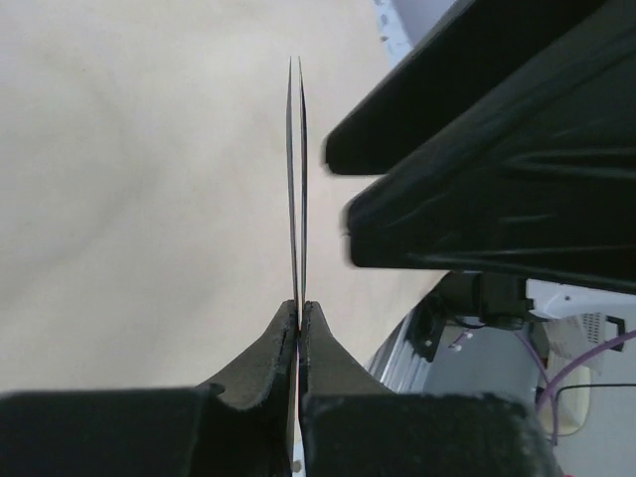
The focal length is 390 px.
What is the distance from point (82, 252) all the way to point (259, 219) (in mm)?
146

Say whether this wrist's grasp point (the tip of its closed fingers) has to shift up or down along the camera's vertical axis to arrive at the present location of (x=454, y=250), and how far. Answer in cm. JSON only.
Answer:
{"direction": "up", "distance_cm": 2.3}

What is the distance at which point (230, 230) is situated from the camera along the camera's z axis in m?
0.328

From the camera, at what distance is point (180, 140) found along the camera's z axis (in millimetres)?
301

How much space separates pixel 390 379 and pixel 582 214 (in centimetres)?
44.6

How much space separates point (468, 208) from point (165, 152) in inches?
10.59

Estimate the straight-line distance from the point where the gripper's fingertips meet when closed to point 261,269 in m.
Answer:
0.207

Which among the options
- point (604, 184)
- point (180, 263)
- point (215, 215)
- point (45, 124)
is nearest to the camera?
point (604, 184)

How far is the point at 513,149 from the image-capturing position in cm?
6.8

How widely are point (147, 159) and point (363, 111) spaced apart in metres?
0.212

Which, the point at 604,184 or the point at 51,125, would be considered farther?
the point at 51,125

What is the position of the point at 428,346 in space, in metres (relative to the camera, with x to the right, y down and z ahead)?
(0.144, 0.144, 0.533)

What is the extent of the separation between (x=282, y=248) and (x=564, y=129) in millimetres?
315

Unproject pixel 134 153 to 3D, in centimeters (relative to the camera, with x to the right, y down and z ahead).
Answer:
(-13.5, -6.3, 27.4)

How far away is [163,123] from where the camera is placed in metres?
0.291

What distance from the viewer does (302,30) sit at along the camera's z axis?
1.358 ft

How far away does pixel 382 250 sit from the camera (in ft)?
0.262

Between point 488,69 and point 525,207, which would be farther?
point 488,69

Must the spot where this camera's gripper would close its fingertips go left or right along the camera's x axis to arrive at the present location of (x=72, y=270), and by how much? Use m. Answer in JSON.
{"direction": "left", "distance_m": 0.150}

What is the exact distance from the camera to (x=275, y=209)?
0.367 meters

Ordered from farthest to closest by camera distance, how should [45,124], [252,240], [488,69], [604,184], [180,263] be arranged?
[252,240] → [180,263] → [45,124] → [488,69] → [604,184]

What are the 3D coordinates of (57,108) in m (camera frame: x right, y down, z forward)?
(-0.168, -0.084, 0.241)

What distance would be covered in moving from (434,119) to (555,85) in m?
0.064

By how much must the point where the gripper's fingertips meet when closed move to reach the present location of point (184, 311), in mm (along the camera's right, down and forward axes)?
(-98, 28, 144)

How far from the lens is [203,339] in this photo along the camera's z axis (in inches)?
11.89

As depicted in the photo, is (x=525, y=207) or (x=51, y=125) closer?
(x=525, y=207)

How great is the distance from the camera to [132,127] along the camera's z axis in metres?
0.274
